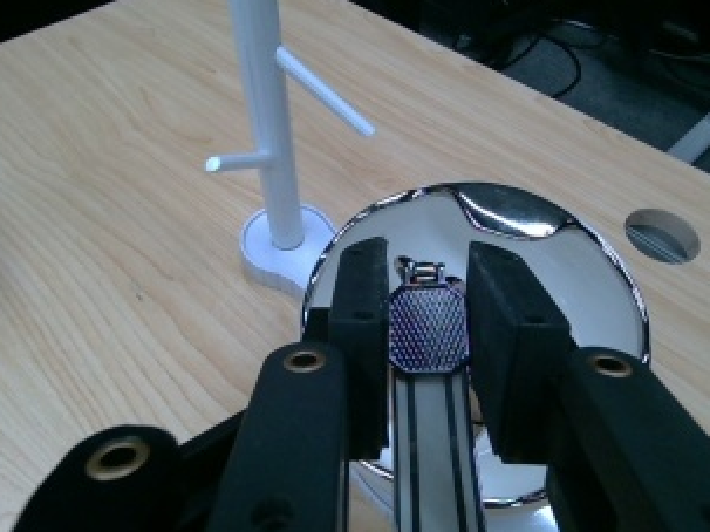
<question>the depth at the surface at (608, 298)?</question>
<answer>Approx. 19 centimeters.</answer>
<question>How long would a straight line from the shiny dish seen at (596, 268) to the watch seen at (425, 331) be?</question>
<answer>Approx. 12 centimeters.</answer>
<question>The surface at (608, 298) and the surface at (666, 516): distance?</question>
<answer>Approx. 16 centimeters.</answer>
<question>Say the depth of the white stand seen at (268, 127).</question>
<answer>Approx. 24 centimeters.</answer>
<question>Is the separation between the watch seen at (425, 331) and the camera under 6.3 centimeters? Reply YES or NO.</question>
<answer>NO.</answer>
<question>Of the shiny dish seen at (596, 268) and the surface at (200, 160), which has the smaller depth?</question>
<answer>The shiny dish seen at (596, 268).</answer>
